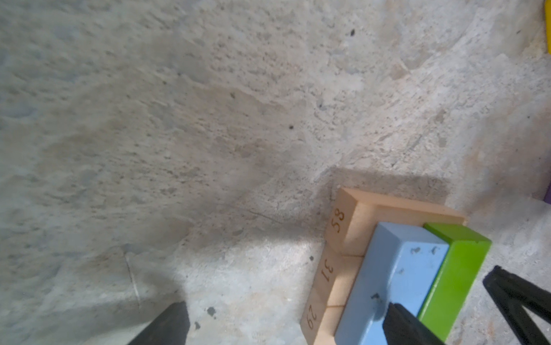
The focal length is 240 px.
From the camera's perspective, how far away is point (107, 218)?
0.273 feet

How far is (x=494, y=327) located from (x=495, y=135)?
7.28 inches

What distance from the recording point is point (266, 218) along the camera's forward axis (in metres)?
0.101

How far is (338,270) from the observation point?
104 millimetres

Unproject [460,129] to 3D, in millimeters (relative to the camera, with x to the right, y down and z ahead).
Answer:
(96, -21, 121)

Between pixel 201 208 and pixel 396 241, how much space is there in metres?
0.075

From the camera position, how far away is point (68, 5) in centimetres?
6.5

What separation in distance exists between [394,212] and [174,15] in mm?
105

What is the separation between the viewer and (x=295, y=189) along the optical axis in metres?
0.102

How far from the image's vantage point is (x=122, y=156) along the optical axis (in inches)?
3.12

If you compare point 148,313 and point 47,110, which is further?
point 148,313

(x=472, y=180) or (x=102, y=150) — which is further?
(x=472, y=180)

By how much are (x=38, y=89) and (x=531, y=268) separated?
1.071 ft

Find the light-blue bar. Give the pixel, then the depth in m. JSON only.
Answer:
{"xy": [391, 290], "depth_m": 0.094}

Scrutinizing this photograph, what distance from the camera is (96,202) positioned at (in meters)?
0.081

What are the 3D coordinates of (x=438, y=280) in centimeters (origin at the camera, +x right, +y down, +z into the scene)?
(7.2, 4.4, 10.2)

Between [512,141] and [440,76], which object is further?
[512,141]

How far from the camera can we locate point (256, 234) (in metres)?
0.102
